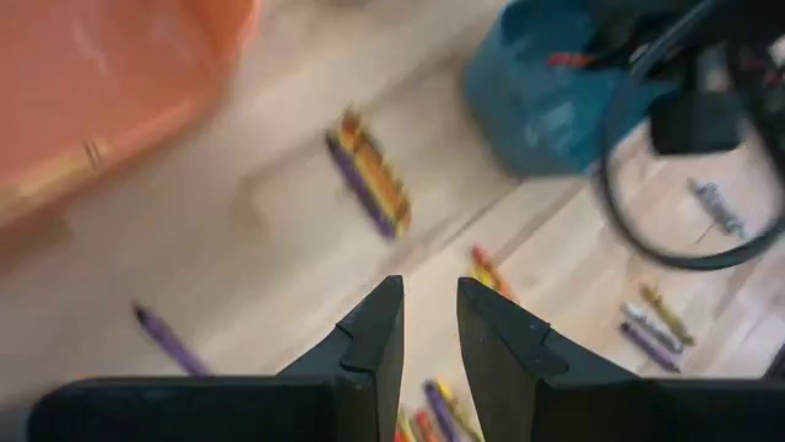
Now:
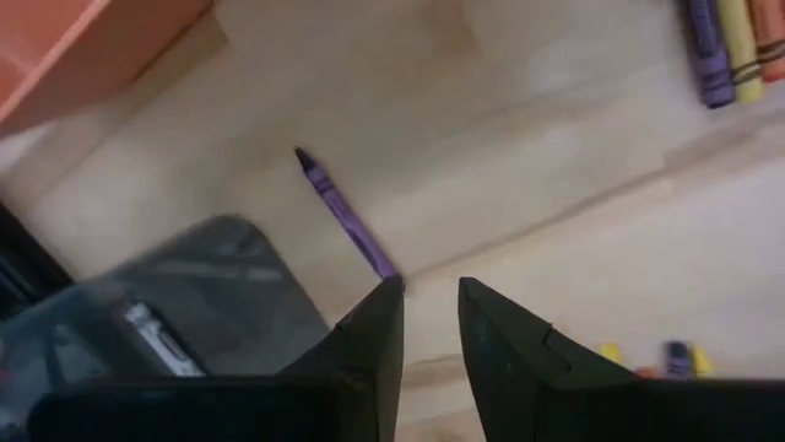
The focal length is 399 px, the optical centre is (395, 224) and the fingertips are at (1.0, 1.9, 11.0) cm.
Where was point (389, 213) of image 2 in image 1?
[217, 345]
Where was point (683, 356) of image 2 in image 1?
[434, 392]
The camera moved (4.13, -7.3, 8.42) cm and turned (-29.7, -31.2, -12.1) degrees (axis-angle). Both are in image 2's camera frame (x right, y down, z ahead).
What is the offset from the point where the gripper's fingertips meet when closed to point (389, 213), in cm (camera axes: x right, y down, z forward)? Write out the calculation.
Match in image 1: (217, 345)
Lens distortion: small
Without the rotation = (217, 345) rotated by (29.7, 31.2, 12.1) degrees = (451, 114)
Disparity in y = 114 - 213 = -99 px
Pixels from centre = 114 - 224 = -110 px
Depth = (focal length × move down - pixels from centre × move ahead) / disparity = (399 × (-7.3) - (-110) × 8.42) / (-99) = (-2912.7 - (-926.2)) / (-99) = -1986.5 / (-99) = 20.1 cm
Right of the camera = (x - centre x) × depth / focal length = (389 - 395) × 20.1 / 399 = -0.3 cm
Down from the camera = (y - centre y) × depth / focal length = (213 - 224) × 20.1 / 399 = -0.6 cm
From the fingertips = (right, down, depth) - fingertips = (-0.3, -0.6, 20.1) - (1.0, 1.9, 11.0) = (-1.3, -2.5, 9.1) cm
Between the fingers? no
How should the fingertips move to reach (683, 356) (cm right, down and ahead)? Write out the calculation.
Match in image 1: (434, 392)
Lens distortion: small
Without the rotation = (434, 392) rotated by (29.7, 31.2, 12.1) degrees = (659, 214)
Disparity in y = 214 - 356 = -142 px
Pixels from centre = 214 - 224 = -10 px
Depth = (focal length × move down - pixels from centre × move ahead) / disparity = (399 × (-7.3) - (-10) × 8.42) / (-142) = (-2912.7 - (-84.2)) / (-142) = -2828.5 / (-142) = 19.9 cm
Right of the camera ≈ 14.6 cm
Down from the camera ≈ 6.7 cm
From the fingertips = (right, down, depth) - fingertips = (14.6, 6.7, 19.9) - (1.0, 1.9, 11.0) = (13.6, 4.8, 8.9) cm
Between the fingers? no
